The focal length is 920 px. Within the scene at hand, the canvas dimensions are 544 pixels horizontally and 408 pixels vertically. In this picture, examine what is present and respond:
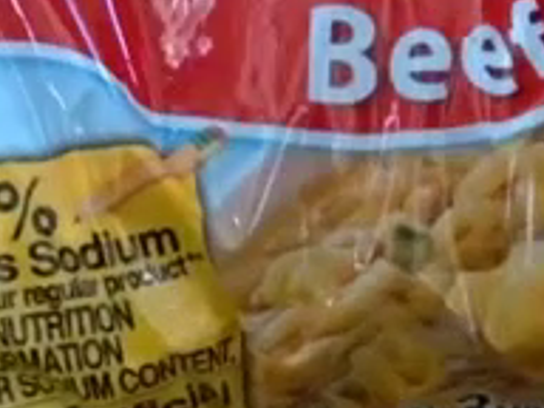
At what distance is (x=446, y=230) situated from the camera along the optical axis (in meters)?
0.086

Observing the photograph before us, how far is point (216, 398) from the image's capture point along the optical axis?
0.285 feet

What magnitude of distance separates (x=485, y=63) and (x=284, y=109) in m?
0.020

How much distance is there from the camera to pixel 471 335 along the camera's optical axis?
0.084 meters

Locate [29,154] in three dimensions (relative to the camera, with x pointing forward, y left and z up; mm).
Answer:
(89, 22, 4)

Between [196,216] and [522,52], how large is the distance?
3.5cm

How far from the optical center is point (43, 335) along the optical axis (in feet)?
0.278

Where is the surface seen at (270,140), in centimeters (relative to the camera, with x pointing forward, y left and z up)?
(8.9, 0.0, 0.6)

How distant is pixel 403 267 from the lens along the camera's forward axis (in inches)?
3.36

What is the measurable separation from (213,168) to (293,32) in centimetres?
1.5

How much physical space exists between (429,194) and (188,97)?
2.5 cm

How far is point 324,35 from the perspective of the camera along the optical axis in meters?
0.091

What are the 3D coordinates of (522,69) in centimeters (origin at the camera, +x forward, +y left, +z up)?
(8.9, -2.4, 1.3)

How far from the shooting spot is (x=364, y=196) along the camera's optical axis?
87mm

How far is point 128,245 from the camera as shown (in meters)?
0.087

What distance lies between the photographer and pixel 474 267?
0.085 metres

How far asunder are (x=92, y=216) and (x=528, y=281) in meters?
0.041
